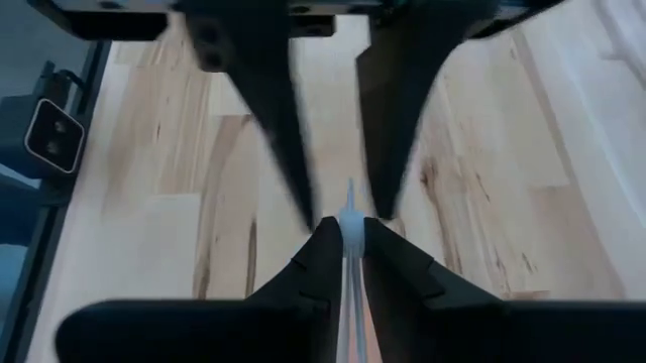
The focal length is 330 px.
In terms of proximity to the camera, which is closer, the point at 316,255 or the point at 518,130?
the point at 316,255

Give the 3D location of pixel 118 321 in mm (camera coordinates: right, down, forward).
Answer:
(-21, 15, 34)

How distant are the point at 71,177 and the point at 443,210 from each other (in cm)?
29.0

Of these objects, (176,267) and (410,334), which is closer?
(410,334)

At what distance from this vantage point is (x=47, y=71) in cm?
24.8

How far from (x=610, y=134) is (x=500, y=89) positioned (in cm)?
10.6

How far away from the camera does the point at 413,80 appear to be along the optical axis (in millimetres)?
111

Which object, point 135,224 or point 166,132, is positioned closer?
point 135,224

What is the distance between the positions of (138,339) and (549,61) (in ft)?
1.365

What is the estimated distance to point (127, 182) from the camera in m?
0.254

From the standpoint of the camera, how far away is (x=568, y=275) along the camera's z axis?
24.5 centimetres

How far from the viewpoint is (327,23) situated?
0.441 feet

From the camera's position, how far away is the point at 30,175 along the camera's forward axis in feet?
0.760

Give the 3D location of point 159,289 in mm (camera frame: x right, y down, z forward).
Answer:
(-111, 76, 224)

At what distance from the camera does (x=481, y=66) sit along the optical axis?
0.325 m

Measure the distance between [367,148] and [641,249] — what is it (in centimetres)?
27.3

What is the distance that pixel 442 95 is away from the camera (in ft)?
1.010
